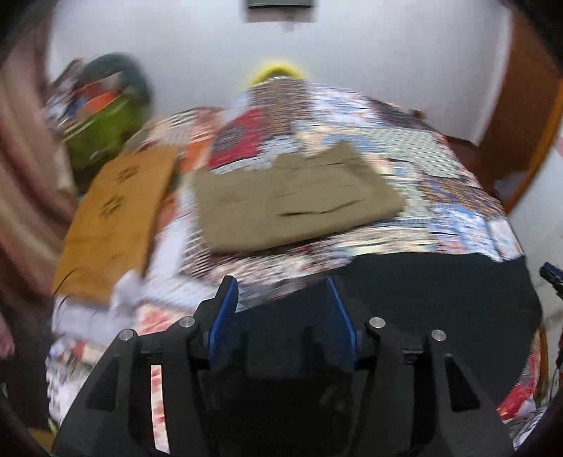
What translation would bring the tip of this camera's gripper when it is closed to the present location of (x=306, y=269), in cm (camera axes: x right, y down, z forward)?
(3.3, 2.2, 15.3)

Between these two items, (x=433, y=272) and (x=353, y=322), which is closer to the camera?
(x=353, y=322)

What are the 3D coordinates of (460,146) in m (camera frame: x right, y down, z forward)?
(1.795, -0.814, 1.519)

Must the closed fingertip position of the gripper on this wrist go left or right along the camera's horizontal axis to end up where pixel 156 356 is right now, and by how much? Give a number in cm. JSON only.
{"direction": "left", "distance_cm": 4.6}

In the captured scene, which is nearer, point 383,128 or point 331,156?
point 331,156

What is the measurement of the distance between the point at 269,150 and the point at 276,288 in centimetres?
31.1

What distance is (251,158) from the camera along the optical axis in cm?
46.4

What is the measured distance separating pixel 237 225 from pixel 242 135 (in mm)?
309

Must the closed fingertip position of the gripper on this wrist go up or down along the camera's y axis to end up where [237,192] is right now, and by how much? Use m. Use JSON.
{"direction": "up", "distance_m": 0.094}

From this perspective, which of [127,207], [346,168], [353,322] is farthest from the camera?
[127,207]

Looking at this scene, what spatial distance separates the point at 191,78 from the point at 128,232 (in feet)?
4.034

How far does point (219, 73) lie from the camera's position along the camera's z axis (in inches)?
43.45

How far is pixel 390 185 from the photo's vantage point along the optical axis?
1.023 feet

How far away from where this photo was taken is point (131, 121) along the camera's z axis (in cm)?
106.9

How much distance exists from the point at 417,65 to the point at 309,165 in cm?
161.0

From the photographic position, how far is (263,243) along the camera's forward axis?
0.969 feet

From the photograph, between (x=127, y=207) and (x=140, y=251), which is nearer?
(x=140, y=251)

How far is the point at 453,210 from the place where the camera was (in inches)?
13.07

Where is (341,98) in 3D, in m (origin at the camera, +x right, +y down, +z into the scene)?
(0.189, -0.413, 0.591)

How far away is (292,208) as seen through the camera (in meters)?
0.313

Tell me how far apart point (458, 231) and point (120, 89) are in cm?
173.1

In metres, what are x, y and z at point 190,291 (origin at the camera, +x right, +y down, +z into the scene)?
(-0.124, 0.087, 0.265)

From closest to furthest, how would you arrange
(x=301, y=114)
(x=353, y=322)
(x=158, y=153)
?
(x=353, y=322) → (x=301, y=114) → (x=158, y=153)

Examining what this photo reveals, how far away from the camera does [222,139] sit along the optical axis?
544 millimetres

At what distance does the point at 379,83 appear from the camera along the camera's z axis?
1.212 meters

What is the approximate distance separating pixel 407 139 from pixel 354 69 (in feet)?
3.501

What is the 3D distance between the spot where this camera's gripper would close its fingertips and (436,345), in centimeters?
9.4
